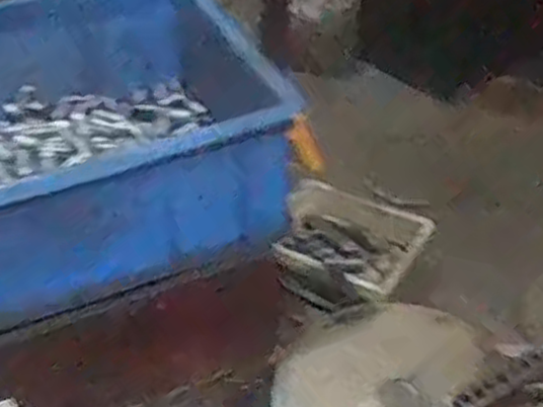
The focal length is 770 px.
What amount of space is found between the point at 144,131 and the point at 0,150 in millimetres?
138

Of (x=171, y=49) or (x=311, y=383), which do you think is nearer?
(x=311, y=383)

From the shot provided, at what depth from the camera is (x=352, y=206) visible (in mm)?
947

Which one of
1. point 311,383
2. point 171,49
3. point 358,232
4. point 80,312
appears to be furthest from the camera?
point 358,232

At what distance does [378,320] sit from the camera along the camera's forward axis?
64.7 cm

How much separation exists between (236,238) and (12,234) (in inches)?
7.49

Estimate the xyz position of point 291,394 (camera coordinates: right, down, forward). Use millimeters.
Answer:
(15, 149, 594)

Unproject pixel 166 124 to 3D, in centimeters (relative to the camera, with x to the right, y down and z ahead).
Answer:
(-10.9, -8.2, 80.8)

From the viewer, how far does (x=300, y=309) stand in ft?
2.751

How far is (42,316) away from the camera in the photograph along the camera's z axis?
654mm

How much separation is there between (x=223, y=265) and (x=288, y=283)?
161 mm

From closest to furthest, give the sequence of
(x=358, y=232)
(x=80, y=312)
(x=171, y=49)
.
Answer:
(x=80, y=312) → (x=171, y=49) → (x=358, y=232)

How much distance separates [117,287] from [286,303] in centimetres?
23.1

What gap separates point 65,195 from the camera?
1.995ft

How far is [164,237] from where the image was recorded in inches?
25.97

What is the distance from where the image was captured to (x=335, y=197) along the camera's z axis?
948 mm

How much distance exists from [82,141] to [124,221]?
12.7 centimetres

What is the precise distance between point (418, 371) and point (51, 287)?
31.0cm

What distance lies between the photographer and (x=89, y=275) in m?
0.653

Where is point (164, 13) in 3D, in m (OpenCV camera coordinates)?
(-0.114, -0.201, 0.831)

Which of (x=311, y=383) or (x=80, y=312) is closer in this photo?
(x=311, y=383)

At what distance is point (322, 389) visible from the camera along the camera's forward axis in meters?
0.596

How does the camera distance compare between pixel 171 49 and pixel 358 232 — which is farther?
pixel 358 232
